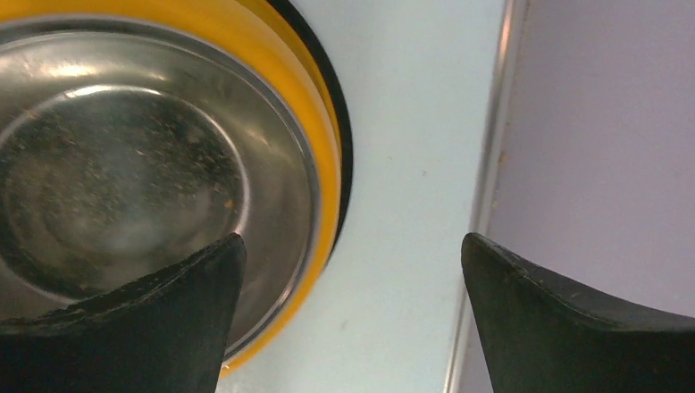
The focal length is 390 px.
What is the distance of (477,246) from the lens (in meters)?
0.128

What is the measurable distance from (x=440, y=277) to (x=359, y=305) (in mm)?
72

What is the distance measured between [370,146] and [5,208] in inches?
6.53

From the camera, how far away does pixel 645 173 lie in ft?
0.818

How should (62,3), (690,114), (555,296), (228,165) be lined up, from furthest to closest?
(690,114)
(228,165)
(62,3)
(555,296)

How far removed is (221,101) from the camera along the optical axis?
0.518 ft

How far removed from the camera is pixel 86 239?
15.9cm

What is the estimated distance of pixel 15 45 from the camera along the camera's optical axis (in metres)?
0.115

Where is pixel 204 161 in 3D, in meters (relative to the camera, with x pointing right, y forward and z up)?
(-0.063, 0.170, 0.016)

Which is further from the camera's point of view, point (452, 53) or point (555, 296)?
point (452, 53)

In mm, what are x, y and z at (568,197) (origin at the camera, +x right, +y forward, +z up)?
(173, 296, -1)

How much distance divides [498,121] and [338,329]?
18.5 cm

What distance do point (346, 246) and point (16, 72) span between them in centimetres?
17.1

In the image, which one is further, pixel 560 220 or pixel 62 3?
pixel 560 220

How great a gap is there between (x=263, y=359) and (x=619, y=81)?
29.4 cm

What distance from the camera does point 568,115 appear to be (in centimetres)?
28.7

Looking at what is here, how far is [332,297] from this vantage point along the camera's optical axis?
0.808 feet

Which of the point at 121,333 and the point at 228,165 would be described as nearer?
the point at 121,333

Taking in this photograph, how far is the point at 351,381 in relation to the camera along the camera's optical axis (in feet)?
0.916

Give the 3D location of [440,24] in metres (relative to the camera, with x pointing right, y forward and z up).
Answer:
(0.055, 0.224, 0.101)

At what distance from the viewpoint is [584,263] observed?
0.292 metres

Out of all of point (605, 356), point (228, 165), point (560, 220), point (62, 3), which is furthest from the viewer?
point (560, 220)

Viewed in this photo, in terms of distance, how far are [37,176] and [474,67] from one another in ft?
0.773
